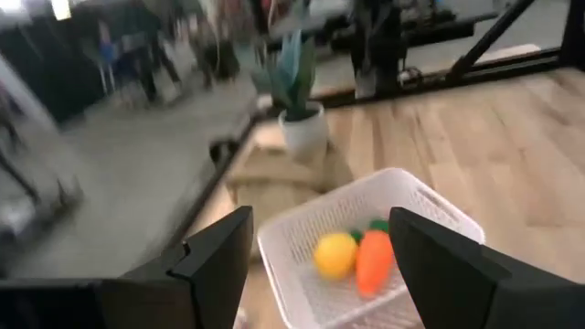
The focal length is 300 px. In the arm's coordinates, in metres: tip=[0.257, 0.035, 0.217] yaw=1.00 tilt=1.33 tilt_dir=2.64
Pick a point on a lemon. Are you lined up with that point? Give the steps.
Lemon: at (335, 250)
Spot straight below the gripper: below the picture
Gap right in the picture ≈ -0.020 m
Gap up in the picture ≈ 0.139 m
Picture right, in the arm's axes = (cos(yaw), sin(yaw)) = (cos(1.00), sin(1.00)) = (0.540, 0.841)
Picture up, in the arm's axes = (-sin(yaw), cos(yaw)) = (-0.841, 0.540)
Move = gap right × picture right + gap up × picture up = -0.020 × (0.540, 0.841) + 0.139 × (-0.841, 0.540) = (-0.128, 0.058) m
New position = tip + move = (0.257, 0.035) + (-0.128, 0.058) = (0.129, 0.093) m
Distance to move = √((-0.128)² + 0.058²) = 0.141 m
Lined up (within 0.02 m)? 0.141 ≥ 0.02, so no
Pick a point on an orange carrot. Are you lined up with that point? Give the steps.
Orange carrot: at (375, 251)
Spot straight below the gripper: below the picture
Gap right in the picture ≈ 0.021 m
Gap up in the picture ≈ 0.129 m
Picture right, in the arm's axes = (cos(yaw), sin(yaw)) = (cos(1.00), sin(1.00)) = (0.540, 0.841)
Picture up, in the arm's axes = (-sin(yaw), cos(yaw)) = (-0.841, 0.540)
Move = gap right × picture right + gap up × picture up = 0.021 × (0.540, 0.841) + 0.129 × (-0.841, 0.540) = (-0.097, 0.087) m
New position = tip + move = (0.257, 0.035) + (-0.097, 0.087) = (0.160, 0.122) m
Distance to move = √((-0.097)² + 0.087²) = 0.130 m
Lined up (within 0.02 m)? 0.130 ≥ 0.02, so no
